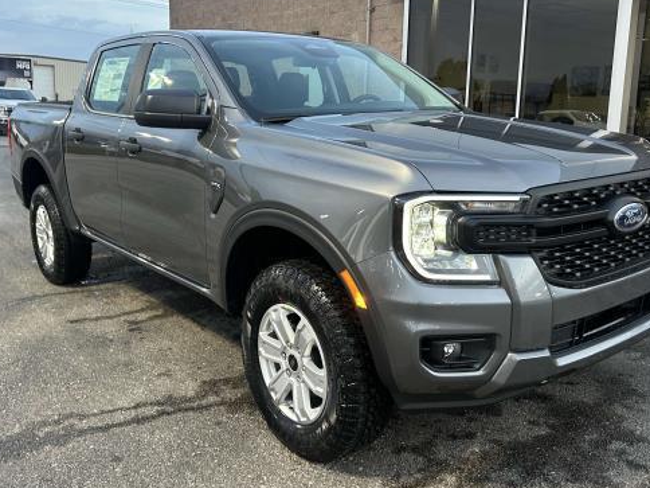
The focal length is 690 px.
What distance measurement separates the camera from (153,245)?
404 centimetres

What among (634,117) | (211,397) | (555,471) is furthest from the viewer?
(634,117)

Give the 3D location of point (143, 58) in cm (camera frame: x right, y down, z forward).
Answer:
(-114, -116, 433)

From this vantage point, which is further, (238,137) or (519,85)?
(519,85)

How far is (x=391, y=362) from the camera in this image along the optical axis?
8.07ft

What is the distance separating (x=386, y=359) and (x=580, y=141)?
1.36 m

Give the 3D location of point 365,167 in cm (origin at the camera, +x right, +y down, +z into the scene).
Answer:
(15, -29, 259)

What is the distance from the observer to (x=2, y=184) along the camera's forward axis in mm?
12007

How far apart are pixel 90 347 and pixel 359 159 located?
8.09ft

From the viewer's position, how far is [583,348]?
2619 millimetres

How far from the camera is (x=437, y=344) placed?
2.41m

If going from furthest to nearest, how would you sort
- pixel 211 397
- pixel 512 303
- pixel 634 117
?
pixel 634 117
pixel 211 397
pixel 512 303

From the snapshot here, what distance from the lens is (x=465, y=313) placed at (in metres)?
2.35

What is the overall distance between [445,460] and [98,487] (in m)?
1.42

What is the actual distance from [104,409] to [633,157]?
274cm

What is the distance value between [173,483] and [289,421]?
1.71ft

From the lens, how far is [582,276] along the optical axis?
2.60 metres

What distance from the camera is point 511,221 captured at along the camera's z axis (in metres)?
2.39

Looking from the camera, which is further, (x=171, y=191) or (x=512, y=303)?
(x=171, y=191)

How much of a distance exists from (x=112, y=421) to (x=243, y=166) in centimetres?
137

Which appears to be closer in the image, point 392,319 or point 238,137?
point 392,319

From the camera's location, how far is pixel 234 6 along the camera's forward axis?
57.2ft

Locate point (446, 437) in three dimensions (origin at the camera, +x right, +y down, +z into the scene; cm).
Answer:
(56, 88, 319)
